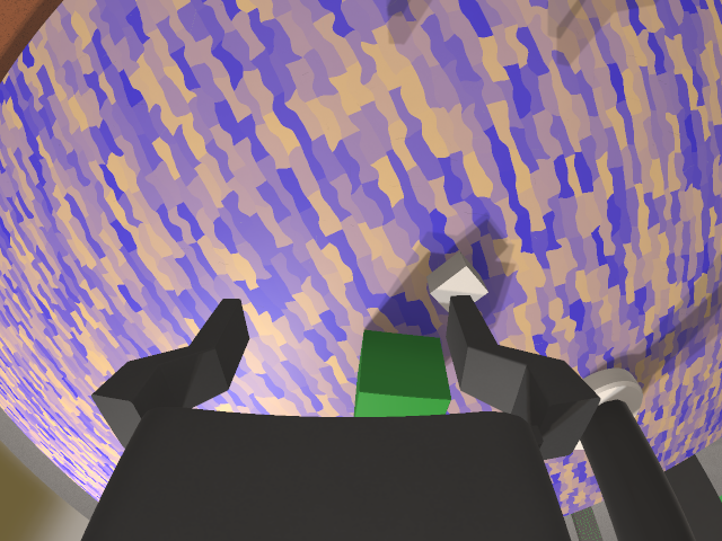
1. distance from camera to the block at pixel (x=456, y=281)? Report lengths in inches.
8.2 inches
2. distance from camera to the point at (x=16, y=162)? Report lengths in inches.
8.0 inches
3. distance from camera to the point at (x=328, y=397)? Report lengths in inches.
11.2 inches
4. distance from camera to the point at (x=166, y=267)? Report lengths in inches.
9.4 inches
5. distance from camera to the point at (x=345, y=337)? Report lengths in inches.
10.1 inches
6. distance from camera to the point at (x=658, y=229)? Report lengths in inches.
8.0 inches
7. The point at (x=345, y=337) is how far from the block at pixel (x=456, y=281)? Report lengths in inches.
3.5 inches
